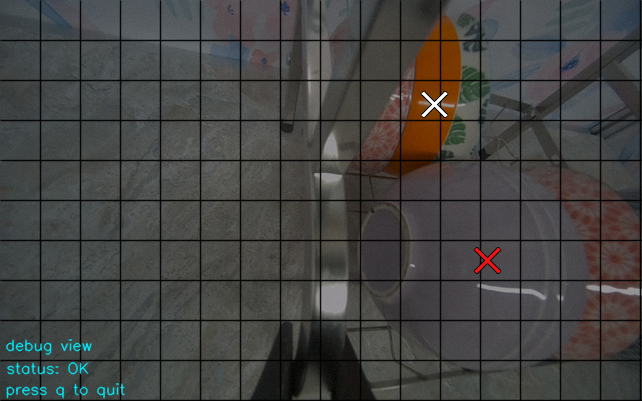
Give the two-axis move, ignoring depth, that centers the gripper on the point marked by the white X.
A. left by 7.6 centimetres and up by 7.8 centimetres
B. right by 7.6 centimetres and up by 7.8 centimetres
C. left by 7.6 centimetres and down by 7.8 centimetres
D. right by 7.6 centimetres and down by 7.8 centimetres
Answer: B.
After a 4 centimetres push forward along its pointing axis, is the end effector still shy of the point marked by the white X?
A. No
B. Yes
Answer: B.
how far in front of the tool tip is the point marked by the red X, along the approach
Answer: 1.1 centimetres
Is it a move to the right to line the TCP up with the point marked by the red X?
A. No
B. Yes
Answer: B.
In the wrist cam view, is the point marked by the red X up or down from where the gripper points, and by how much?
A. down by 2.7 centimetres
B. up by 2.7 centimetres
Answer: B.
